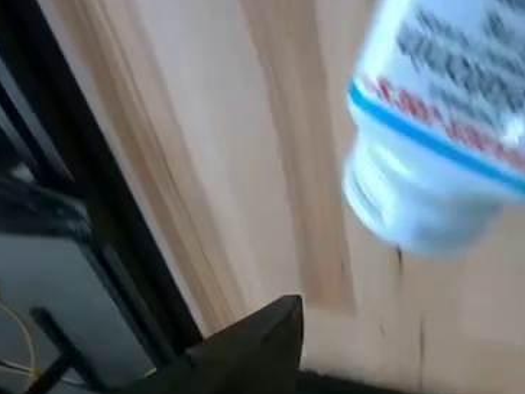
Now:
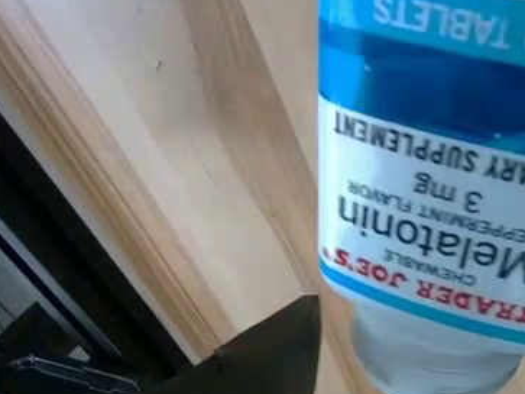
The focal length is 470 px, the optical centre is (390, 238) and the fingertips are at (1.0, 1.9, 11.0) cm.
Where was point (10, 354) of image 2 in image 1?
out of view
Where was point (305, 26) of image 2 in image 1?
out of view
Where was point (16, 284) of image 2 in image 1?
out of view
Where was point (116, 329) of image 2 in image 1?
[70, 150]
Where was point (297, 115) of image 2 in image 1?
out of view
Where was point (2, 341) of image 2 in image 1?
out of view
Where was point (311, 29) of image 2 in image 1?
out of view
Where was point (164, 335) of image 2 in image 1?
[122, 183]
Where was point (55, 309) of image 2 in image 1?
[9, 121]
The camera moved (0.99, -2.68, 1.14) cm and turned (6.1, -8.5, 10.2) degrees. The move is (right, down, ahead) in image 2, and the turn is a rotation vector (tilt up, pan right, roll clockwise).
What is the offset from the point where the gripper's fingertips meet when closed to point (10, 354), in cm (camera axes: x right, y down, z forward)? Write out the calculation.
In image 1: out of view, so can't triangulate
Depth by eye: about 17.8 cm
Right of the camera: about -14.6 cm
Down from the camera: about 4.5 cm
From the fingertips = (right, down, depth) - fingertips = (-14.6, 4.5, 17.8) - (1.0, 1.9, 11.0) = (-15.6, 2.6, 6.8) cm
Would closing now pinch that exact spot? no
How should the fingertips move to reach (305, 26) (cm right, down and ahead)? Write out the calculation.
In image 1: out of view, so can't triangulate
Depth by eye: about 9.1 cm
Right of the camera = (x - centre x) * depth / focal length = (305 - 390) * 9.1 / 470 = -1.6 cm
Down from the camera = (y - centre y) * depth / focal length = (26 - 238) * 9.1 / 470 = -4.1 cm
From the fingertips = (right, down, depth) - fingertips = (-1.6, -4.1, 9.1) - (1.0, 1.9, 11.0) = (-2.6, -6.0, -1.9) cm
Would closing now pinch that exact spot? no
